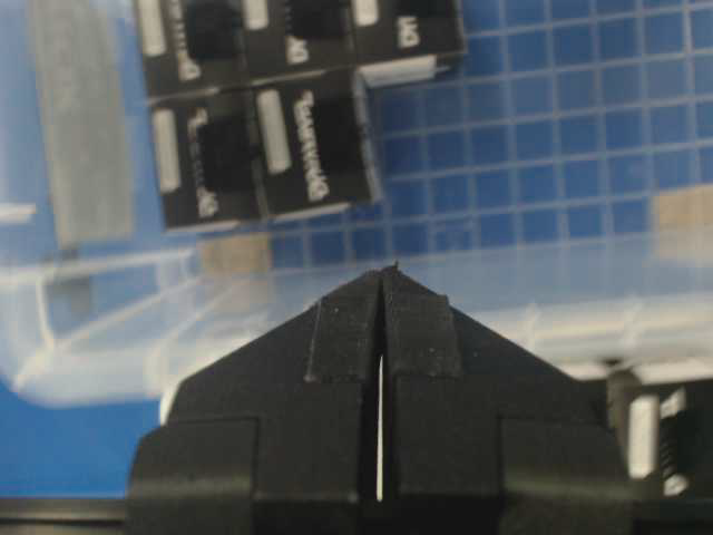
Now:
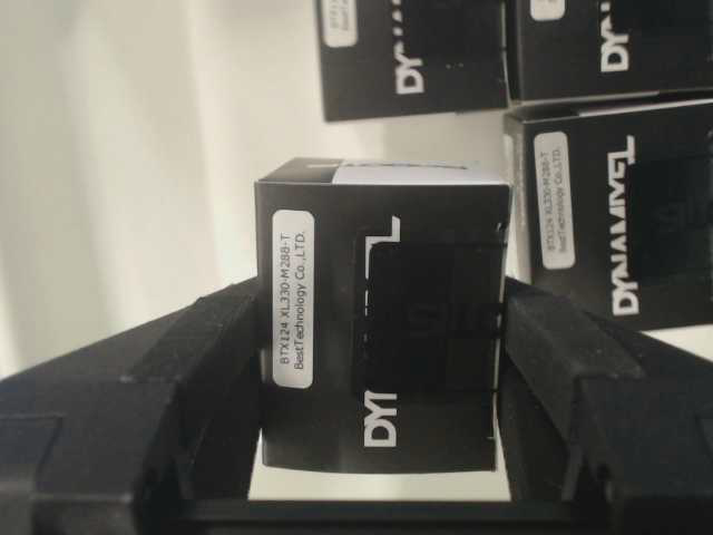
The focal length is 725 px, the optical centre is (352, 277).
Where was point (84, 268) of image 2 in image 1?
out of view
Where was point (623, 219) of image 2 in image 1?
out of view
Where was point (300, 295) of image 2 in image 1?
out of view
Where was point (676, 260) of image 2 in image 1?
out of view
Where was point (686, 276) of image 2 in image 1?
out of view
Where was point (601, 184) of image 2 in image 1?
out of view
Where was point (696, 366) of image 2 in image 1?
on the gripper
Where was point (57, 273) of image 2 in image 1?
out of view
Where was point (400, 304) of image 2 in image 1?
out of view
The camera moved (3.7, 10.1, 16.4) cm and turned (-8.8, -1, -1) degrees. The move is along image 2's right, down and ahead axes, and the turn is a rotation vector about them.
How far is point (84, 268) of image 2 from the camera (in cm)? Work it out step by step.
Same point in image 1: out of view, so can't triangulate
Estimated depth: about 26.5 cm
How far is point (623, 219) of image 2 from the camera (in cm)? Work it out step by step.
Same point in image 1: out of view, so can't triangulate
Estimated depth: about 17.9 cm
